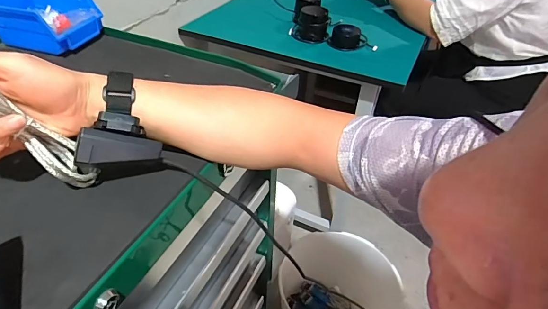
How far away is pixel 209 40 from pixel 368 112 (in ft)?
1.478

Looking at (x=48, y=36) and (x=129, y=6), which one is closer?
(x=48, y=36)

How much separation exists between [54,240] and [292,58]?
0.676 metres

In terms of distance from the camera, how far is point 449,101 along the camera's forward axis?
1.129 metres

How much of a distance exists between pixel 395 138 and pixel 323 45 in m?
0.637

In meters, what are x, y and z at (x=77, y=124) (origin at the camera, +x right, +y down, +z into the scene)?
(-0.181, -0.028, 0.324)

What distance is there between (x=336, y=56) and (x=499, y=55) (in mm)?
503

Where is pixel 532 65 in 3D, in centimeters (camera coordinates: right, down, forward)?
(69.7, -24.1, 98.2)

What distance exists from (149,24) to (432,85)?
0.869 meters

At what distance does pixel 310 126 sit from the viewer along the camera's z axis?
363mm

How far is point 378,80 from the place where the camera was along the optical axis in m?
0.792

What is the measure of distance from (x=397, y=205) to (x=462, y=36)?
796 mm

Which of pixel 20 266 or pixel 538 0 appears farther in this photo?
pixel 538 0

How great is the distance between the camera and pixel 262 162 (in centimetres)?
37.6

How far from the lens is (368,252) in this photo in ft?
3.330

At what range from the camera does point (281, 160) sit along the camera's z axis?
37.6 cm

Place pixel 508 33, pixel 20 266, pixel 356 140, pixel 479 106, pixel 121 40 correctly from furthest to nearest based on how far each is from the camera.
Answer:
pixel 479 106 > pixel 508 33 > pixel 121 40 > pixel 356 140 > pixel 20 266

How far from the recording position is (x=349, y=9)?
1113mm

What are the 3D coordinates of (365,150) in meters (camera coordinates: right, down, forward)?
(0.083, -0.003, 0.329)

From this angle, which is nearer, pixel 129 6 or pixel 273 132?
pixel 273 132

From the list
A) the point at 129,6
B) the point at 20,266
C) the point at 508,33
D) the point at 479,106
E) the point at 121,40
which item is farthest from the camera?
the point at 479,106

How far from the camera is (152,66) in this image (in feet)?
1.877

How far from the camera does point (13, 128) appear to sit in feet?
0.907
